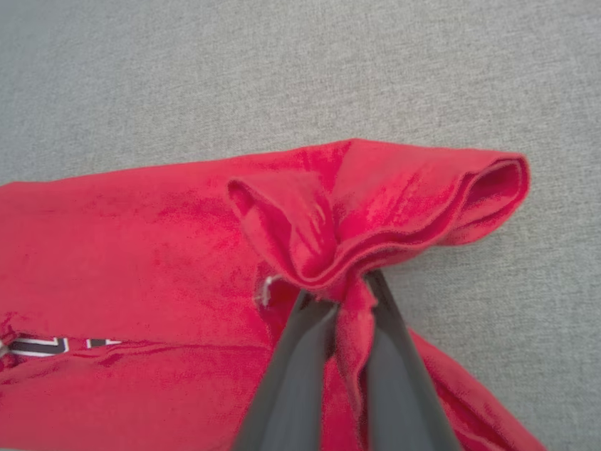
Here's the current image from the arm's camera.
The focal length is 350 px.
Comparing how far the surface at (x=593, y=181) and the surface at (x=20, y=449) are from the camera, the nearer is the surface at (x=593, y=181).
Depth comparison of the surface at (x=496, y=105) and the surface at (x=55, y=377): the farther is the surface at (x=55, y=377).
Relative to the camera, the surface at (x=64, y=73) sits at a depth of 269 millimetres.
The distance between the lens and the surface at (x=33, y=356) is 203 millimetres.
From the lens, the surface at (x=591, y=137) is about 134 millimetres away.
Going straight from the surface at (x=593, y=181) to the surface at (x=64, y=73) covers 340 millimetres.
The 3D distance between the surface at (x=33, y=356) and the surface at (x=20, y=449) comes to 52 millimetres.
